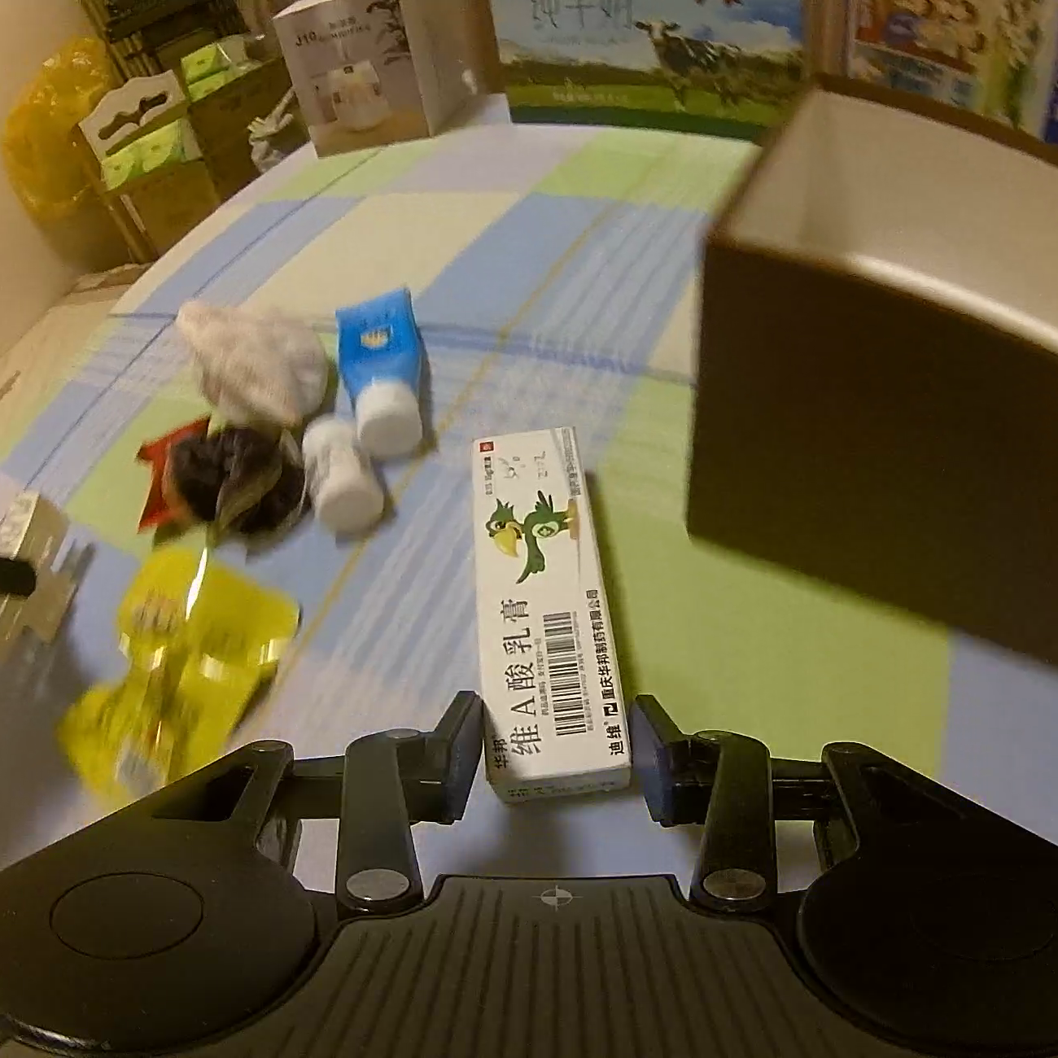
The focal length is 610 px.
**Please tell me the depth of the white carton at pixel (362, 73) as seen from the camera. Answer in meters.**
About 0.420 m

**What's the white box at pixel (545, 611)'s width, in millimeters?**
About 35 mm

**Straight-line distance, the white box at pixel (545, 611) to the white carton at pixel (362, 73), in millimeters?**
About 576 mm

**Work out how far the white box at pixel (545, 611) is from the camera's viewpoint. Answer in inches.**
About 6.3 in

